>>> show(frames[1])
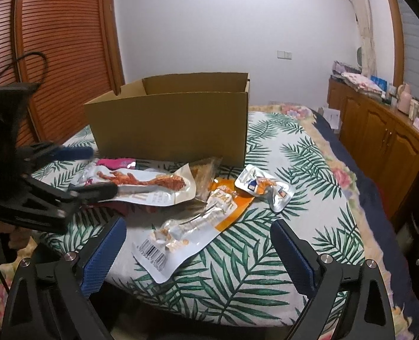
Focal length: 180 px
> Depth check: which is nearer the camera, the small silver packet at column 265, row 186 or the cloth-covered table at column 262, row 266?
cloth-covered table
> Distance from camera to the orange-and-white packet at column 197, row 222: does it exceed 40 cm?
No
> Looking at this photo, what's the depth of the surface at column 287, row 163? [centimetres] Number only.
30.2
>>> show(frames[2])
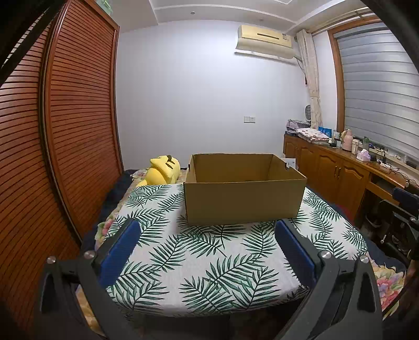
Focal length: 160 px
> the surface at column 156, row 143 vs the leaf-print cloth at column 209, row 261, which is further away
surface at column 156, row 143
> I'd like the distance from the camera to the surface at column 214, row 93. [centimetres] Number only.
197.5
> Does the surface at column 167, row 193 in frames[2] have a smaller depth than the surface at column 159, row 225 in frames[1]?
No
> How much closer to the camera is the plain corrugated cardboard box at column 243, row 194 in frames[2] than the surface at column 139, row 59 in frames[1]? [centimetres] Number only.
148.7
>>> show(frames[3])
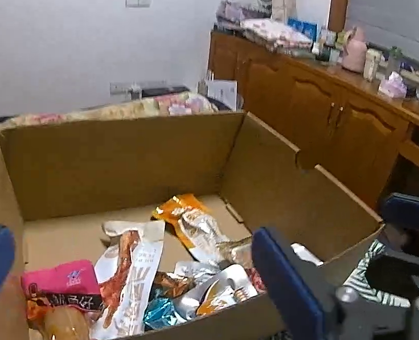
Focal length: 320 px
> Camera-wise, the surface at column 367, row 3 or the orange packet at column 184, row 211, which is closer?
orange packet at column 184, row 211
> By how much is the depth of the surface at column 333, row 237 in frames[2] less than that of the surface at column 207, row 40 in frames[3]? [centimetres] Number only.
192.7
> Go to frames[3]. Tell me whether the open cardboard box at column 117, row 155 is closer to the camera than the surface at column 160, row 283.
No
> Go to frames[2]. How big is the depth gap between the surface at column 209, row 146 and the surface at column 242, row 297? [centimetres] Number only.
204.5
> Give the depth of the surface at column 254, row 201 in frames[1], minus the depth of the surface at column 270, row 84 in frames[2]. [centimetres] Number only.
-173.6
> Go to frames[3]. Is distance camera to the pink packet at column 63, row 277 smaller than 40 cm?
Yes
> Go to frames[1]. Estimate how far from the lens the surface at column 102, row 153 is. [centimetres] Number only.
35.0
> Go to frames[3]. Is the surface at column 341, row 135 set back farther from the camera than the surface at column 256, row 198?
Yes
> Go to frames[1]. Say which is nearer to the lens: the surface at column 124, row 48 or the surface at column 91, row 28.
surface at column 91, row 28
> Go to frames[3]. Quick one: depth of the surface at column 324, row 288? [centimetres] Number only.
8.6
